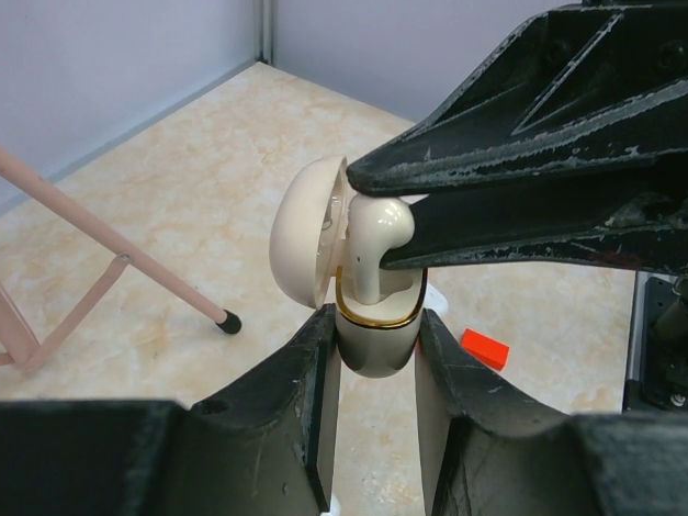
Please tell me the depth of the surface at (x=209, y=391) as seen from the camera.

44.6 cm

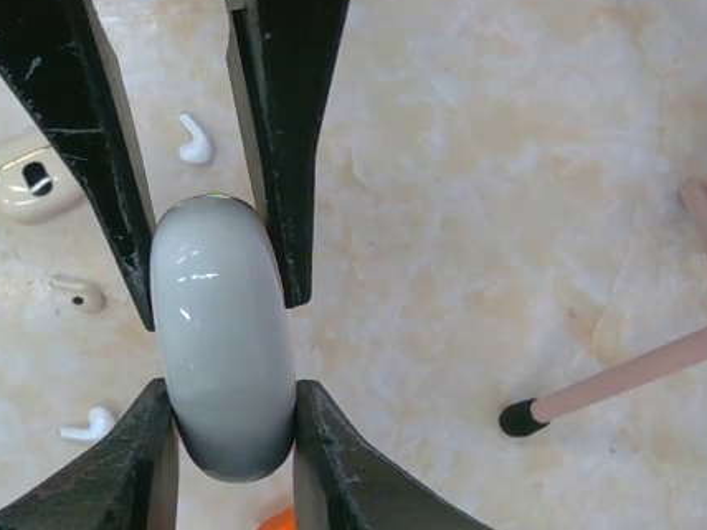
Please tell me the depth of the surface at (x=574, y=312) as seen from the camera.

45.3 cm

